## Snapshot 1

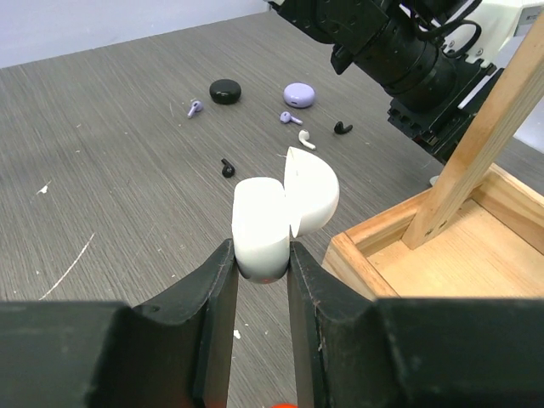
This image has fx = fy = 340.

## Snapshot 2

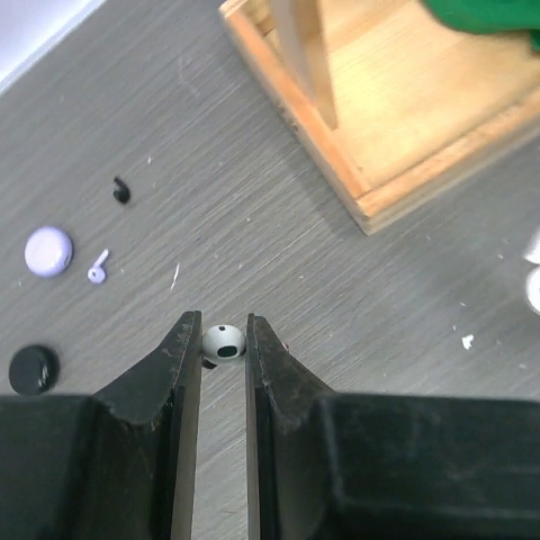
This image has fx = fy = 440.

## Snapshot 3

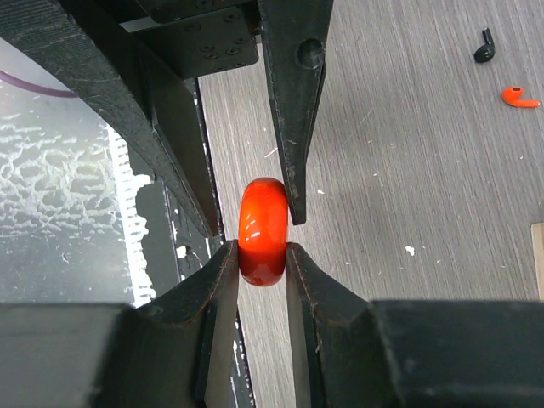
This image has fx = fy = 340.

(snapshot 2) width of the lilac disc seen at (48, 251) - 5cm
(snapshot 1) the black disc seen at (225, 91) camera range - 50cm
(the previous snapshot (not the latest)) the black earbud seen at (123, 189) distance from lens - 43cm
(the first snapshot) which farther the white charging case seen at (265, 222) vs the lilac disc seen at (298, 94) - The lilac disc
